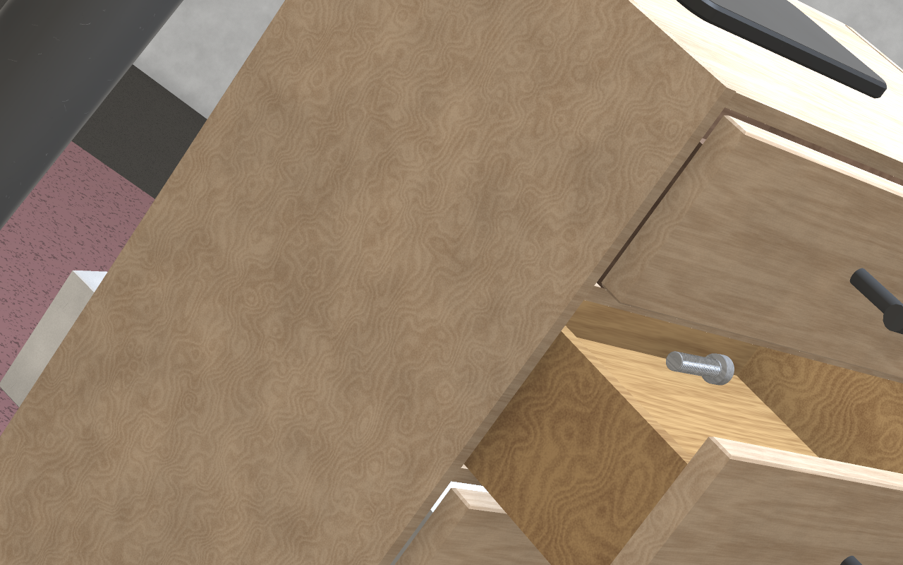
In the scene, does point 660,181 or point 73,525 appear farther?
point 73,525

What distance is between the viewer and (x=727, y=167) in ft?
2.71

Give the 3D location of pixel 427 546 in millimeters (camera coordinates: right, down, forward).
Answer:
(-9, 101, 878)

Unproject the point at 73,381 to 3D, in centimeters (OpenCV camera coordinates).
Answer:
(-16.5, 4.3, 100.1)

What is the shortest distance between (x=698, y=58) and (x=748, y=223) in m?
0.07

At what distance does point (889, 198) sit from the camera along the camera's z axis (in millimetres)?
906

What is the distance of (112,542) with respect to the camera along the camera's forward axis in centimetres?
97.1

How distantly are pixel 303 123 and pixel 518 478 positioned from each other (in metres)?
0.18

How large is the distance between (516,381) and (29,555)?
0.27 meters

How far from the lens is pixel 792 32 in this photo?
0.99 meters

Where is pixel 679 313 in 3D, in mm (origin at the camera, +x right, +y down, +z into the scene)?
(86, 12, 869)

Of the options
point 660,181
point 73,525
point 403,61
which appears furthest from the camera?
point 73,525

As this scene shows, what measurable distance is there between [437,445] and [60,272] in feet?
2.30

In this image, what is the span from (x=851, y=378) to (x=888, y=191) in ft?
0.89

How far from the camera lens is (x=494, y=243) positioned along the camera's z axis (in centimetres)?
86.8

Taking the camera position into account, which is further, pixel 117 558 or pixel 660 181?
pixel 117 558

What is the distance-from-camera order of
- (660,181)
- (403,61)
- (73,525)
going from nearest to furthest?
(660,181) < (403,61) < (73,525)

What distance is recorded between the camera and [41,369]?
4.321ft

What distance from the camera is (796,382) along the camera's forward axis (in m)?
1.18

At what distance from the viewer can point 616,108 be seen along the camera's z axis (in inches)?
33.17

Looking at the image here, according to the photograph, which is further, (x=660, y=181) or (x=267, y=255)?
(x=267, y=255)

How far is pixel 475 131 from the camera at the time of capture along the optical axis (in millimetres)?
883

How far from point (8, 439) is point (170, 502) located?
0.354ft
